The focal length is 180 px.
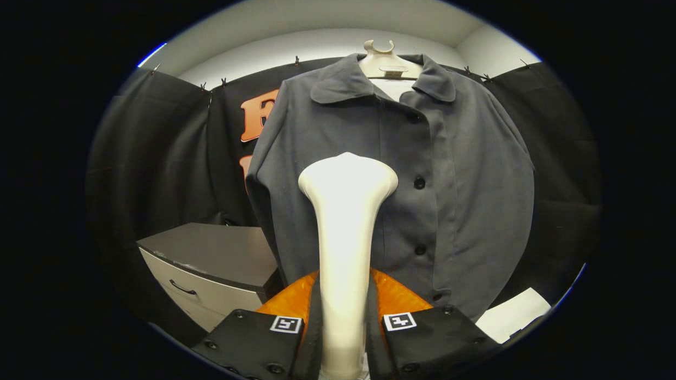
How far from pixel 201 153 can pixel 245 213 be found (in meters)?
0.563

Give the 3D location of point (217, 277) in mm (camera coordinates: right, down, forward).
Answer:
(-222, 178, 232)

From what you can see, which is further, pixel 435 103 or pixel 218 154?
pixel 218 154

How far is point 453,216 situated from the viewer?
0.680 ft

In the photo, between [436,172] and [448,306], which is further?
[436,172]

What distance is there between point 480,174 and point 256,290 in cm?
41.0

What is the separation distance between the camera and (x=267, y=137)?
220 millimetres

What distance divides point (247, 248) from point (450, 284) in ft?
1.385

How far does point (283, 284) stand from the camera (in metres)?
0.277

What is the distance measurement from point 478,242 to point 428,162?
0.165 m

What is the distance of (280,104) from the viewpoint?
0.797ft

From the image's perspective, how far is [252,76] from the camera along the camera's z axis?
91.0 cm

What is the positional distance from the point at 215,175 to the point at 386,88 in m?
1.156

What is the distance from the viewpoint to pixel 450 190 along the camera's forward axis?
0.690 feet

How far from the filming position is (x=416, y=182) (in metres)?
0.218

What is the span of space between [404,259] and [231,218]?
3.749 feet

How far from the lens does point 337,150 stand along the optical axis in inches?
9.23

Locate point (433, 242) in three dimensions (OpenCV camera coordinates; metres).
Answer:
(0.128, 0.080, 0.207)

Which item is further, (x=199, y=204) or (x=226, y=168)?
(x=226, y=168)

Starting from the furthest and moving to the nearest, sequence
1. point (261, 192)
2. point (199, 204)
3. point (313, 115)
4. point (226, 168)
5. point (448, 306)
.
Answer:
point (226, 168) > point (199, 204) > point (313, 115) > point (261, 192) > point (448, 306)

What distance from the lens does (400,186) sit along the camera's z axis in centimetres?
22.1

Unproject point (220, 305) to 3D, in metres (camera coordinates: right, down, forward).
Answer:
(-0.257, 0.277, 0.236)

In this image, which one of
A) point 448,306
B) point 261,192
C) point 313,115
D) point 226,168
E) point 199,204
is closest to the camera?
point 448,306
